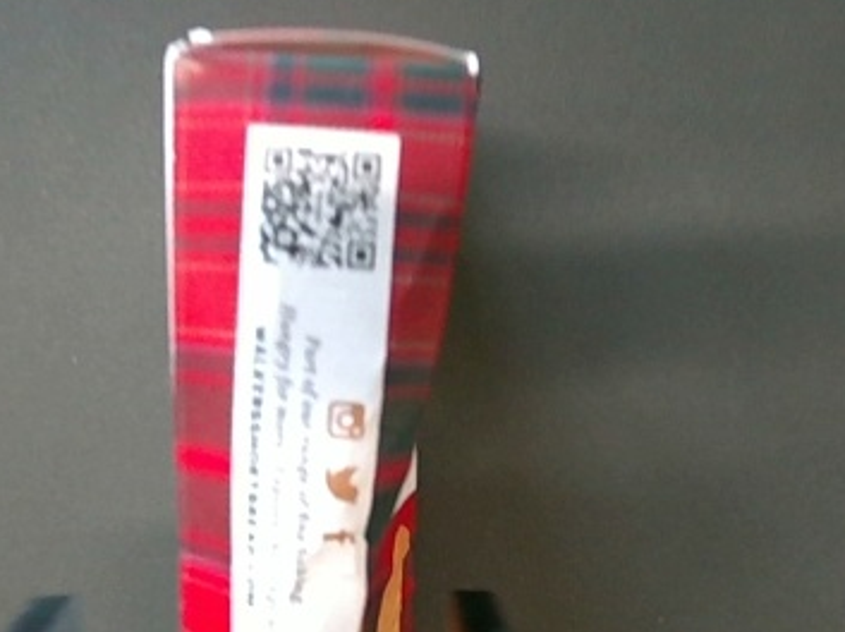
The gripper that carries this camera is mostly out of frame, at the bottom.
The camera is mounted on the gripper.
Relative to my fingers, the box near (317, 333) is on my right.
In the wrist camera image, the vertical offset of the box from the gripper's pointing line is 56 mm up.
